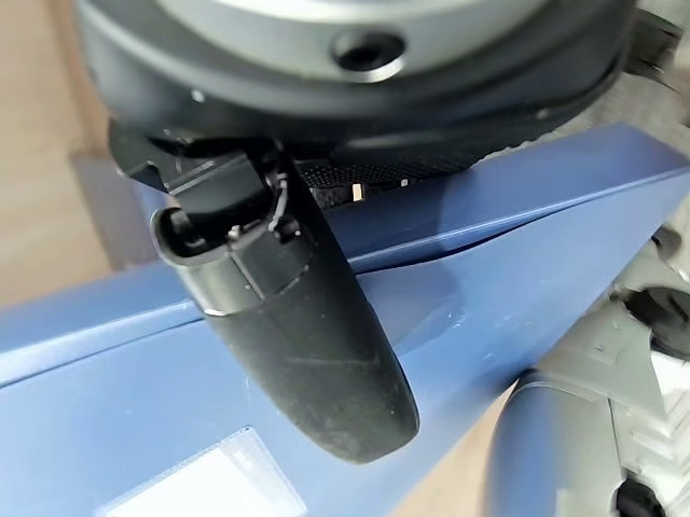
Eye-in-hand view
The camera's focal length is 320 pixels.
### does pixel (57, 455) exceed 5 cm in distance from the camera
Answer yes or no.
Yes.

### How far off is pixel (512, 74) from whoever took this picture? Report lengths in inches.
~2 in.

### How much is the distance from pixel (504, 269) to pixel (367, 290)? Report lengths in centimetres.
~5 cm.

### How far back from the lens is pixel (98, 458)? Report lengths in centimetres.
~10 cm.

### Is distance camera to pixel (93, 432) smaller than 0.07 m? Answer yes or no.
No.

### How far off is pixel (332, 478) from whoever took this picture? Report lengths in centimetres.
~16 cm.

